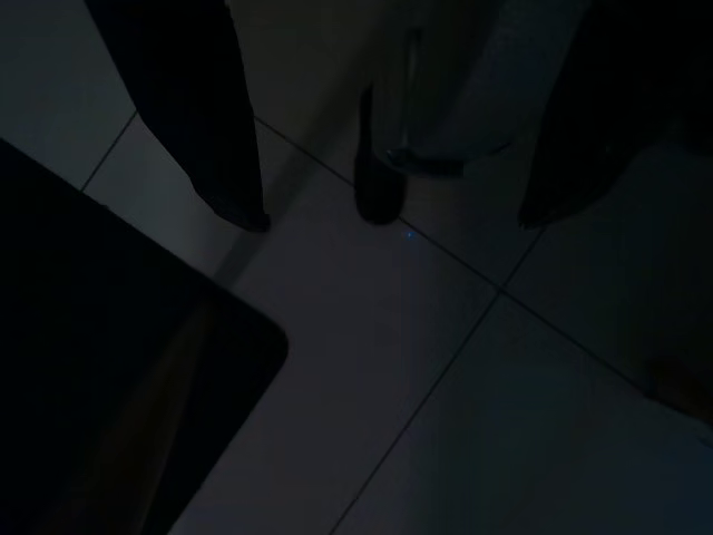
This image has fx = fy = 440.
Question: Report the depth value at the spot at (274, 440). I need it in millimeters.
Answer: Approximately 651 mm.

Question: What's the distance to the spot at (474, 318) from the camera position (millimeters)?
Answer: Approximately 641 mm.

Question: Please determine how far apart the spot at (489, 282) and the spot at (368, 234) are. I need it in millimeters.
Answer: Approximately 189 mm.

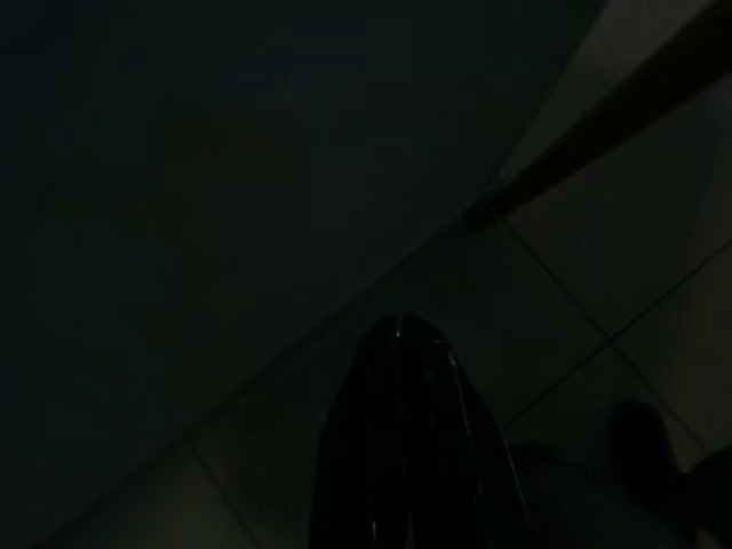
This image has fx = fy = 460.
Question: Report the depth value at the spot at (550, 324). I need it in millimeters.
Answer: Approximately 631 mm.

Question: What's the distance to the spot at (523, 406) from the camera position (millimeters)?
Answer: Approximately 614 mm.

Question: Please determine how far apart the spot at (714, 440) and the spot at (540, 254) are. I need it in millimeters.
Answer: Approximately 336 mm.

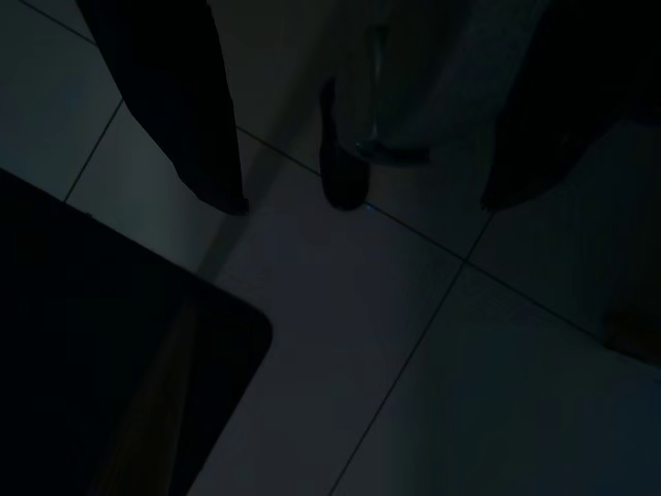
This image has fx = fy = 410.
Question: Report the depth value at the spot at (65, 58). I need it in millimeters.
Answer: Approximately 594 mm.

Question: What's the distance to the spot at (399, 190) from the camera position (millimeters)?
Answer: Approximately 623 mm.

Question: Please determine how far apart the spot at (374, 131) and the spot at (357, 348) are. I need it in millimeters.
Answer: Approximately 431 mm.

